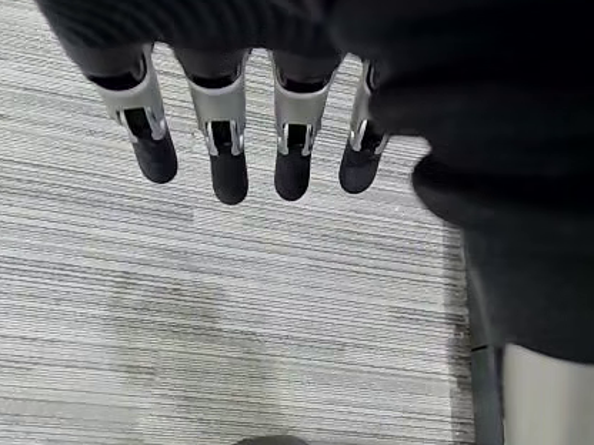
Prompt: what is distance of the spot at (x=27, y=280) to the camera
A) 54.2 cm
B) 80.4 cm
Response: A

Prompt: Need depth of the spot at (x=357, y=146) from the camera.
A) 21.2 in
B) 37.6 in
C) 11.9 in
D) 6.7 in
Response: D

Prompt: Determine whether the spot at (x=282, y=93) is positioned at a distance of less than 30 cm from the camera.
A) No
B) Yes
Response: B

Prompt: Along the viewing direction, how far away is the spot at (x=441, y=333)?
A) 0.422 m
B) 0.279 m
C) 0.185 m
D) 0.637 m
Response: D

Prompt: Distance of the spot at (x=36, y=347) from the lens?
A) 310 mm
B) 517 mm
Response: B

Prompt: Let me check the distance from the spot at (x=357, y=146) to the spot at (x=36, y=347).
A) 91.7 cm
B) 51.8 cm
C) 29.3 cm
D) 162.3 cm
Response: B

